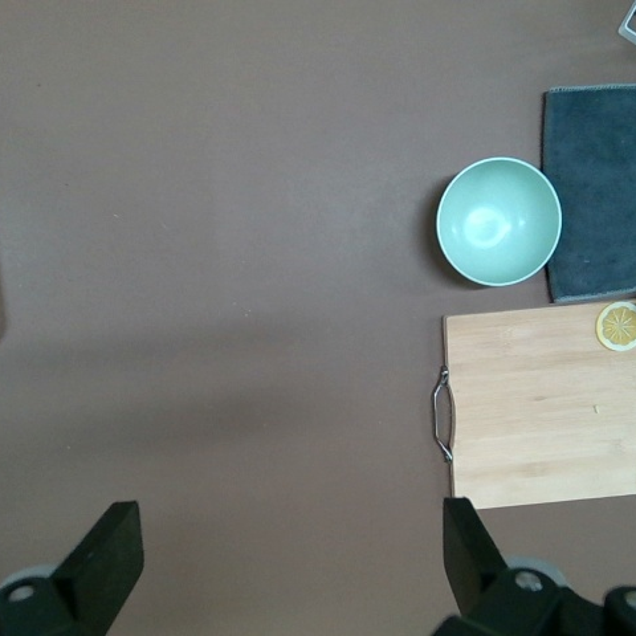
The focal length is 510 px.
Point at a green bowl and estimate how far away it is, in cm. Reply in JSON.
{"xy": [500, 221], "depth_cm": 57.3}
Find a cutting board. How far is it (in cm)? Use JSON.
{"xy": [553, 407], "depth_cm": 60.2}
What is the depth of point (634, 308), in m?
0.588
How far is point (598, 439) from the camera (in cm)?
60.8
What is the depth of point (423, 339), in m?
0.599
